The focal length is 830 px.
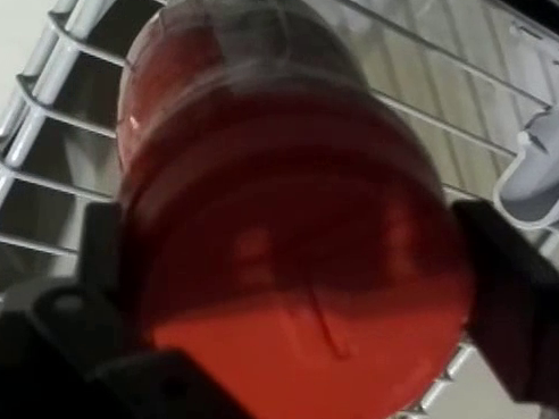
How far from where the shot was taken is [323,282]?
0.15 m

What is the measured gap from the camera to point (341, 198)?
5.82 inches

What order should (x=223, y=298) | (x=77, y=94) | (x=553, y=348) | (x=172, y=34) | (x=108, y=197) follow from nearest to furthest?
1. (x=553, y=348)
2. (x=223, y=298)
3. (x=172, y=34)
4. (x=77, y=94)
5. (x=108, y=197)

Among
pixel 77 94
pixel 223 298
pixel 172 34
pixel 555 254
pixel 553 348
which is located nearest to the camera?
pixel 553 348

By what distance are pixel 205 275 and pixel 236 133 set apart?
0.085ft

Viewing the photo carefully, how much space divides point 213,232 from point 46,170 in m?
0.16

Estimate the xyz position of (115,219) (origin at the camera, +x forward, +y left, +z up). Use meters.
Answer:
(0.149, 0.030, -0.002)

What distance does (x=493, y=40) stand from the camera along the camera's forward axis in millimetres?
369

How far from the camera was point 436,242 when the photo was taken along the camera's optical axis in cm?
15.5

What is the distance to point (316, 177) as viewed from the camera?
0.15 m

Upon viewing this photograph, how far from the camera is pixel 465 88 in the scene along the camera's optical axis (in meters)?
0.40

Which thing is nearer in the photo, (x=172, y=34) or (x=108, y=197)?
(x=172, y=34)

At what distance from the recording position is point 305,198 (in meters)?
0.15

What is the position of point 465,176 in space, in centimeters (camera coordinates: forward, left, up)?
(44.1, -9.1, 1.7)

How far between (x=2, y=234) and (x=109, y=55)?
7.6 centimetres

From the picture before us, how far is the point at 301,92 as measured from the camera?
6.21 inches

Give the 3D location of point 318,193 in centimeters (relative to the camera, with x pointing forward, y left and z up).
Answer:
(14.7, -0.6, 0.3)

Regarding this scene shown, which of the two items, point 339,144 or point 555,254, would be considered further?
point 555,254

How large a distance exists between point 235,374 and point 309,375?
1.4cm

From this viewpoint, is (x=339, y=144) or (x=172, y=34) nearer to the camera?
(x=339, y=144)

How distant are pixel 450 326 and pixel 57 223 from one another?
17.7 centimetres

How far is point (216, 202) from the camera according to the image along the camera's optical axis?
0.471ft

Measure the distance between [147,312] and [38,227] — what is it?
162 millimetres
